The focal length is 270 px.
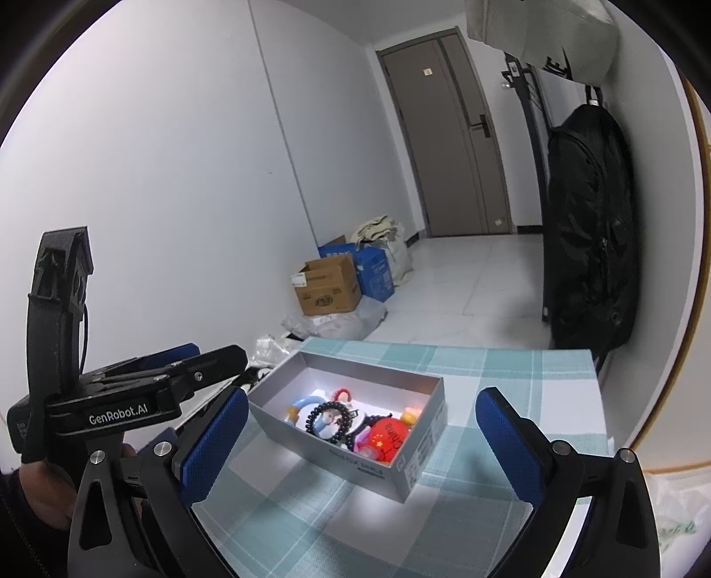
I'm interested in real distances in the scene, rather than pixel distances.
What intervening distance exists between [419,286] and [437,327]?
1.576 feet

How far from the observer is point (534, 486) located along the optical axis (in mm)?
54

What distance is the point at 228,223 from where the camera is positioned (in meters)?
1.018

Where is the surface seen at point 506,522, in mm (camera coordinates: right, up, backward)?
(106, -158, -135)

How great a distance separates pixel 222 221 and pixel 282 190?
0.386 metres

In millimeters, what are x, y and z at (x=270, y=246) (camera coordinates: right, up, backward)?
(-437, 293, -1212)

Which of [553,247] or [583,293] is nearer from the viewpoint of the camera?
[583,293]

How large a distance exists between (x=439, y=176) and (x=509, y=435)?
8.493 feet

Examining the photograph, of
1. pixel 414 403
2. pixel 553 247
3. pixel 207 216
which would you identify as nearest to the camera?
pixel 414 403

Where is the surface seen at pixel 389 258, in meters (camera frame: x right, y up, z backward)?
(0.155, 0.296, -1.587)

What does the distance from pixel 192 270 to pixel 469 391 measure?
1031 millimetres

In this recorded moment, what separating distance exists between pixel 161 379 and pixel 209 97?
1.334m

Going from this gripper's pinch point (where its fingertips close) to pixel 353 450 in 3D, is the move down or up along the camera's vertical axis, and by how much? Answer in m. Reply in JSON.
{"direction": "down", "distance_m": 0.096}

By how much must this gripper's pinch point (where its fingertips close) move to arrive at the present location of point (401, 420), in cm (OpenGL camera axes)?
(3.5, -7.0, -11.4)

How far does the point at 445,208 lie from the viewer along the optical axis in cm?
237.4

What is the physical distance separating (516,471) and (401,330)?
1190 millimetres

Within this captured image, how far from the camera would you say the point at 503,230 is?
7.100 feet

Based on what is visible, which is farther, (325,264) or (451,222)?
(451,222)

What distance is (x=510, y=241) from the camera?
77.27 inches

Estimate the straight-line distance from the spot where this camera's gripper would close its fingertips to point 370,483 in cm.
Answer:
12.0

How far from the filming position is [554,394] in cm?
22.5

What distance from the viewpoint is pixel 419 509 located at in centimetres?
17.2

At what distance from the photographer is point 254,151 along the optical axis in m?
1.065

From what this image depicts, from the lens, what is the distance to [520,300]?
1.179 m

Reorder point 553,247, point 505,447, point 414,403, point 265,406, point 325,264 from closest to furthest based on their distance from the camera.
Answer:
point 505,447 → point 414,403 → point 265,406 → point 553,247 → point 325,264

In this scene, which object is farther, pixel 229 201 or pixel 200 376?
pixel 229 201

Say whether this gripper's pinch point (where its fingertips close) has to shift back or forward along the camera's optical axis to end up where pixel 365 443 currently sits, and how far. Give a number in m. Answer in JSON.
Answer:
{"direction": "forward", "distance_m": 0.100}
